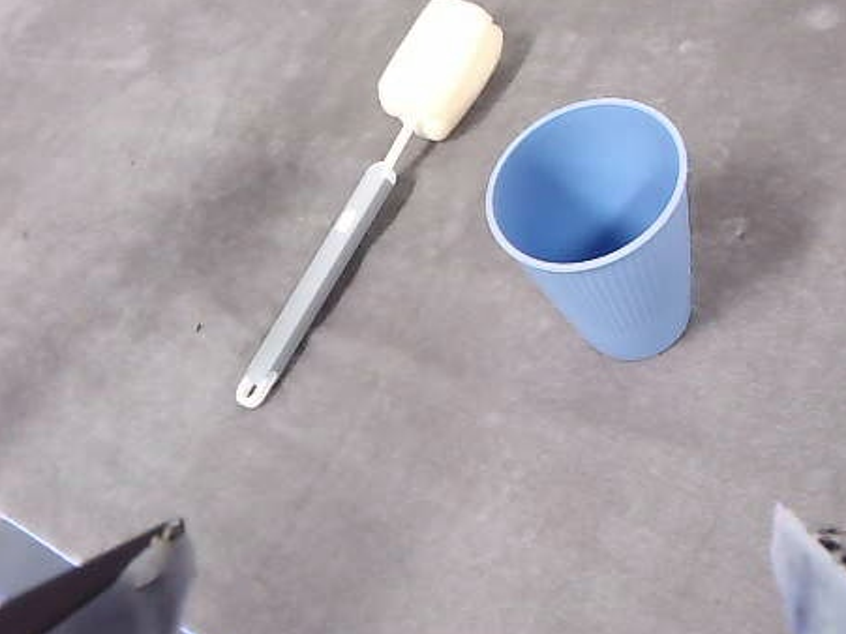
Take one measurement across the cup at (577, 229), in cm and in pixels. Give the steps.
Physical size: about 7.8 cm
Opposite edges: (493, 233), (689, 226)
Apparent size = sqrt((689 - 493)^2 + (233 - 226)^2) = 196 px
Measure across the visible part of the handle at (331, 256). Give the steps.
Physical size: about 16.4 cm
Opposite edges: (243, 406), (385, 166)
Apparent size = sqrt((385 - 243)^2 + (406 - 166)^2) = 279 px
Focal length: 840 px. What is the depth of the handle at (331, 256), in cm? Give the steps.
Distance from the camera = focal length * physical size / apparent size = 840 * 16.4 / 279 = 49.4 cm
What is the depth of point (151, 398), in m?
0.515
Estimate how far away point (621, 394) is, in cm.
41.0
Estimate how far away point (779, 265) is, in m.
0.410
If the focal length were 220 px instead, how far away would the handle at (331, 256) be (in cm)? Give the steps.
Distance from the camera = focal length * physical size / apparent size = 220 * 16.4 / 279 = 12.9 cm
